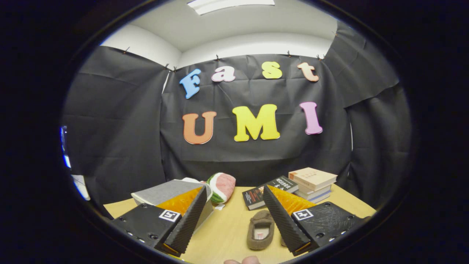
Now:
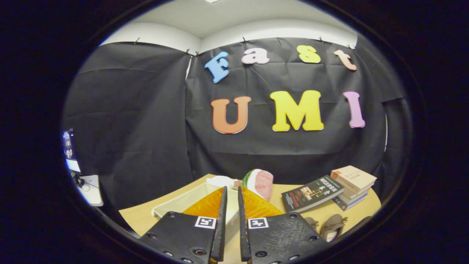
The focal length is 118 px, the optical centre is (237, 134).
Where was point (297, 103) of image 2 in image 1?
[255, 116]
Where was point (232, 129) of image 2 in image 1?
[200, 140]
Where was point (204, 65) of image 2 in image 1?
[179, 81]
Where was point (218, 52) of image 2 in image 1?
[192, 70]
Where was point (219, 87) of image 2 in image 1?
[190, 103]
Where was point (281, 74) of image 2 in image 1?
[243, 91]
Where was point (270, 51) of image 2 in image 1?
[238, 69]
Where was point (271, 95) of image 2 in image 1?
[233, 110]
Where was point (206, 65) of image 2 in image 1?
[181, 81]
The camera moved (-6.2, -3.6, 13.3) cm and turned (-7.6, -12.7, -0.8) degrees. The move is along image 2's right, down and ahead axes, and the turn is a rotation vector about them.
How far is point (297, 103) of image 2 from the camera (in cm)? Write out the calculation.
Same point in image 1: (255, 116)
Lens distortion: too large to triangulate
Depth by eye ~ 68.5 cm
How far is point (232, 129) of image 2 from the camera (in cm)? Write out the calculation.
Same point in image 1: (200, 140)
Lens distortion: small
Without the rotation = (200, 140) rotated by (7.6, 12.7, 0.8) degrees = (227, 124)
Parallax in x = 227 - 232 = -5 px, too small to triangulate
Depth by eye ~ 84.7 cm
